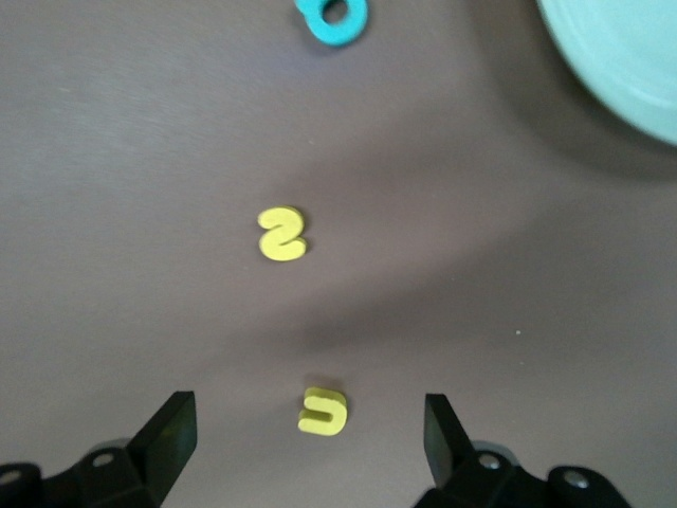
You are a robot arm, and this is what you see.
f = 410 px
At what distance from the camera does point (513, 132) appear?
~181 mm

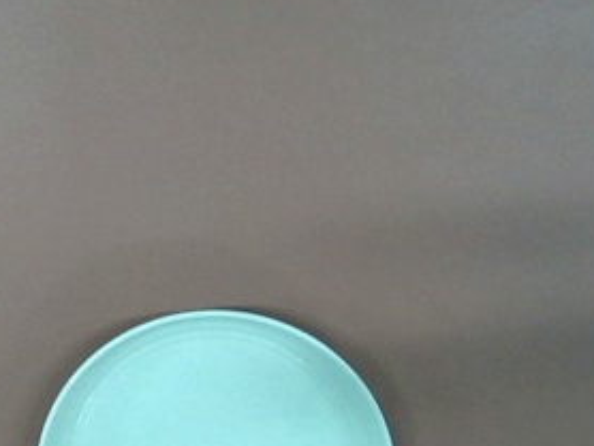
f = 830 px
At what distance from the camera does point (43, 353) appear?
~452 mm

